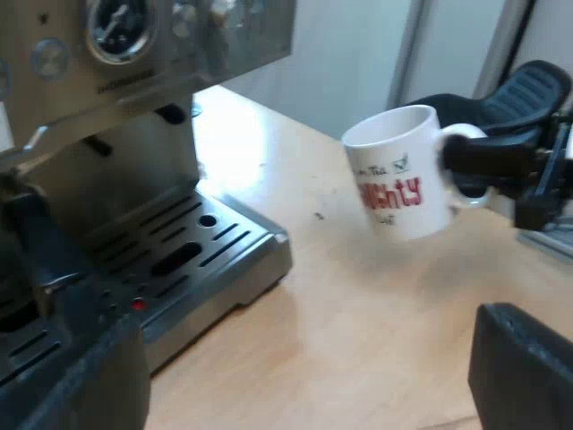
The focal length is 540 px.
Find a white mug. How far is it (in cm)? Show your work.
Position in the image: (410, 196)
Opposite edges: (404, 107), (443, 227)
Size in pixels = √((443 − 404)² + (227 − 107)²) = 126 px
True size ≈ 11.0 cm
Depth = focal length × true size ÷ size in pixels = 540 × 11.0 ÷ 126 = 47.1 cm
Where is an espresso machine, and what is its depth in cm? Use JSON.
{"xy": [124, 260], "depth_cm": 46.0}
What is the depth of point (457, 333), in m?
0.509
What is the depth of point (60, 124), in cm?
27.4
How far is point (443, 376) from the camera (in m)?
0.470
